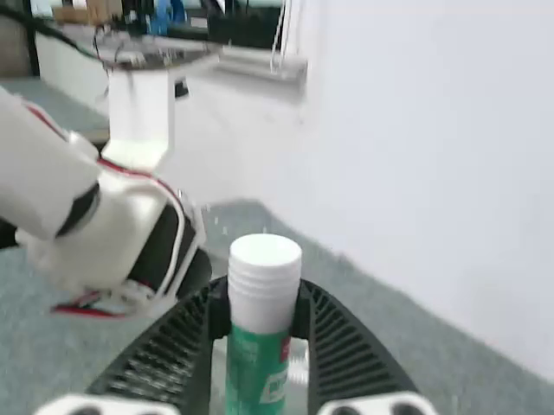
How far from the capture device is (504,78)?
1.337ft

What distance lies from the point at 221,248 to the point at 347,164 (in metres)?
0.23

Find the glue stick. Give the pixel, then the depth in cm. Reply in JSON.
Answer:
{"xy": [259, 333], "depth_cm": 11.5}

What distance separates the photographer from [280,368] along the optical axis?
12.2cm

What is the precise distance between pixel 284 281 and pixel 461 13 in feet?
1.41

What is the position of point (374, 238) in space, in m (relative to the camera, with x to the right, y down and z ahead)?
(0.134, 0.045, 0.582)

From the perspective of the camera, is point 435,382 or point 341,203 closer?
point 435,382

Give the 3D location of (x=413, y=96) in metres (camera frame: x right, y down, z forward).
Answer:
(0.160, -0.139, 0.488)

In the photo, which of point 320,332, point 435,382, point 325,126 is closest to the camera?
point 320,332

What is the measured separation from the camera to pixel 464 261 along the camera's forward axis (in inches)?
19.26

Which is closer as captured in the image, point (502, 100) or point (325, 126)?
point (502, 100)

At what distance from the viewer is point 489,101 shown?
1.394 feet

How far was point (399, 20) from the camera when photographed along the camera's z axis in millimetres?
474

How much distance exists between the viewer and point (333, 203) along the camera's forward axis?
63.1cm

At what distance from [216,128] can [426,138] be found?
467 mm

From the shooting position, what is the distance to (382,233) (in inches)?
22.47

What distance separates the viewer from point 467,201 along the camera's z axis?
1.547 ft

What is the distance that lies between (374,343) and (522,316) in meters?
0.44
